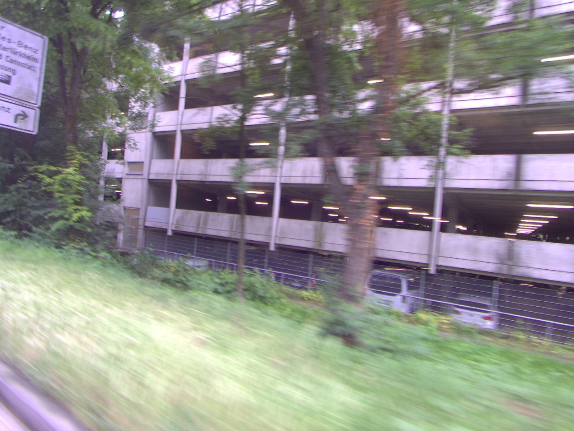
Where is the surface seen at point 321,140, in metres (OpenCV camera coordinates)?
(0.63, -1.27, 6.32)

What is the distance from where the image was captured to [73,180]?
9939 mm

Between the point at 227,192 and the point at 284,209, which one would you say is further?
the point at 284,209

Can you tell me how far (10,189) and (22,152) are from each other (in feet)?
4.39

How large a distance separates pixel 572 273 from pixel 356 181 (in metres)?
9.92

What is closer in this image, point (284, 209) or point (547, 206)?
point (547, 206)

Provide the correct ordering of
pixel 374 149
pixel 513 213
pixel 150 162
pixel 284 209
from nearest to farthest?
pixel 374 149, pixel 513 213, pixel 150 162, pixel 284 209

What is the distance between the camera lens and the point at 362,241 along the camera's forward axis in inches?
214

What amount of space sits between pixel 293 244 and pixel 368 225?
37.0 ft

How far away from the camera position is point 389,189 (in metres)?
14.5

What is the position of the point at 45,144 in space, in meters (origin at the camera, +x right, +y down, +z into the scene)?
(-7.46, -2.10, 11.45)

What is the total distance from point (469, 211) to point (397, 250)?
7885mm

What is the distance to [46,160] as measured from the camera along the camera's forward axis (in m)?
11.3

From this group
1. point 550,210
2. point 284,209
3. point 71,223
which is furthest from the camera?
point 284,209

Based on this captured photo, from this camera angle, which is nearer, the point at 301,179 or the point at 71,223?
the point at 71,223

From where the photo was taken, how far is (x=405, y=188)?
14108 mm

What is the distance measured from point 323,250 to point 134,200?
1374 cm

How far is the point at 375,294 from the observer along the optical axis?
14.8 m

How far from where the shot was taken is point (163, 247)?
79.0 ft

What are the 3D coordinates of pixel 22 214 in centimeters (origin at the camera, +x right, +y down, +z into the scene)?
(-849, -1, 1188)

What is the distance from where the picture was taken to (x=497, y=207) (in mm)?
16210

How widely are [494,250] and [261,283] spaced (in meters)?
8.65

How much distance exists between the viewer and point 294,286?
51.0 feet
